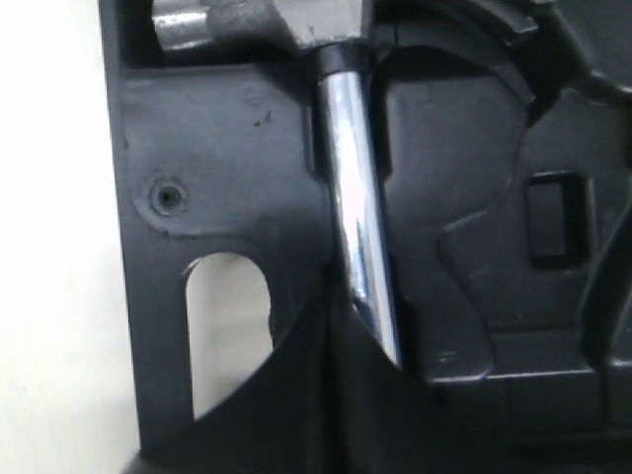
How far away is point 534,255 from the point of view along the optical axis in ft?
0.442

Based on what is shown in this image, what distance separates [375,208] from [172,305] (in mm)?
59

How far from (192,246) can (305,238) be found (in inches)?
1.16

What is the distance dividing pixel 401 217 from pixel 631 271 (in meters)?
0.061

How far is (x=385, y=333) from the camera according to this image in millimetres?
122

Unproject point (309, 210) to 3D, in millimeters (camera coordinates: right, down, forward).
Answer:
(-1, -2, 123)

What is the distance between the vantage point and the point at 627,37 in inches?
4.77

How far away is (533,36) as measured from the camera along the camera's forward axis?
127 mm

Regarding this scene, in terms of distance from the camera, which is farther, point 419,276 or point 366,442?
point 419,276

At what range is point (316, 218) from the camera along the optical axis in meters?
0.123

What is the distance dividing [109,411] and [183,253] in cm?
7.1

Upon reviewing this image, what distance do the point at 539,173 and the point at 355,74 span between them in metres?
0.057

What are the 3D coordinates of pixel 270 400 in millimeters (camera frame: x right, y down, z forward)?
(-7, 27, 72)

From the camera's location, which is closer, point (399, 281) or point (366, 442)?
point (366, 442)

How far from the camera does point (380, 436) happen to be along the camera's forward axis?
62 mm

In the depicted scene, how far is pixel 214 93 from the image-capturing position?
0.401 ft

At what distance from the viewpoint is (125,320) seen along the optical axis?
0.157 meters

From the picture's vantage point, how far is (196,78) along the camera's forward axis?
0.122 meters

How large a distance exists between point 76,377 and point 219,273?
61 mm

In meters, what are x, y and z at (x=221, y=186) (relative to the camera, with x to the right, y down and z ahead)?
(-0.024, -0.008, 0.124)
